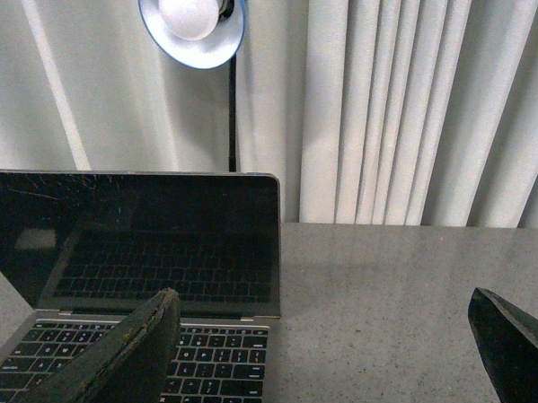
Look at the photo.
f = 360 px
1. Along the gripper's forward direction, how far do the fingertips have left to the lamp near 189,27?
The lamp near 189,27 is 33.2 centimetres ahead.
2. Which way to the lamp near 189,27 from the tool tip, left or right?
I'm going with left.
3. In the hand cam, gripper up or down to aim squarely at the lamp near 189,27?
Looks like up.
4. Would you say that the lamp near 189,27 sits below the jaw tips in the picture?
No.
